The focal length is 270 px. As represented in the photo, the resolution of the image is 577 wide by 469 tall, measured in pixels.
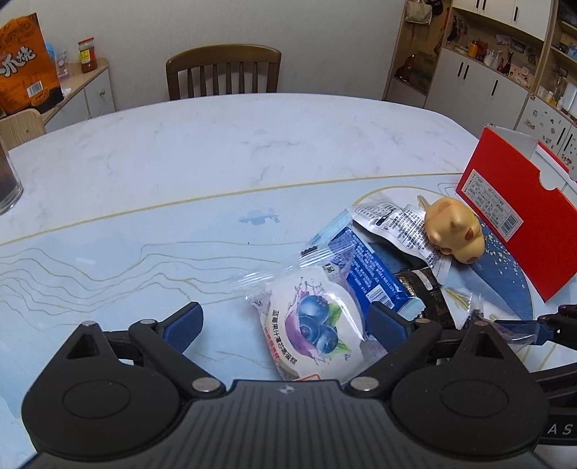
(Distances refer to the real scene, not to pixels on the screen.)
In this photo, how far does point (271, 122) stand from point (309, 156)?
0.11m

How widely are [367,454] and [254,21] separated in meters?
1.16

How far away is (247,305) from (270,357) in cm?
4.2

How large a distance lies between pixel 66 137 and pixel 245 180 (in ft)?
1.22

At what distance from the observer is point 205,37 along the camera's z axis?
778mm

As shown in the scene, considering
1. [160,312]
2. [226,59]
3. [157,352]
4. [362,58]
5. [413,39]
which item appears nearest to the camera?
[157,352]

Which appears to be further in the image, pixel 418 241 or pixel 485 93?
pixel 485 93

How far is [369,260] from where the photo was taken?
17.9 centimetres

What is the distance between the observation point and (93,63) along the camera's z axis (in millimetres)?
632

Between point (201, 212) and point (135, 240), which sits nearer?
point (135, 240)

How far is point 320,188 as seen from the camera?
0.28 meters

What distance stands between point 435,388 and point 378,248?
0.622 ft

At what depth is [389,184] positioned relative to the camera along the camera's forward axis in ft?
1.00

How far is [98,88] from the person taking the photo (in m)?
0.64

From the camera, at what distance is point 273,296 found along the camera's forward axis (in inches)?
5.69

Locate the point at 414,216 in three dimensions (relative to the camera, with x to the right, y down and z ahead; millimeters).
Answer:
(126, -23, 242)

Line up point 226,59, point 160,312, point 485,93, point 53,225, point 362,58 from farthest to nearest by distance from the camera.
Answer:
point 485,93 > point 362,58 > point 226,59 > point 53,225 > point 160,312

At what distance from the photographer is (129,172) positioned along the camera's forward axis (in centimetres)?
27.4

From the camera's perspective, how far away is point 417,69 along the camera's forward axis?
6.899 ft

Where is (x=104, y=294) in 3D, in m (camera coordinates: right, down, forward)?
(-0.140, 0.042, 0.172)

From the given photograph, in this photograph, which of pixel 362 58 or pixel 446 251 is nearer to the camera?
pixel 446 251

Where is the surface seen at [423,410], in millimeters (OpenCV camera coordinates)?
(31, 38, 45)

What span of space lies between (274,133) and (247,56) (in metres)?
0.74
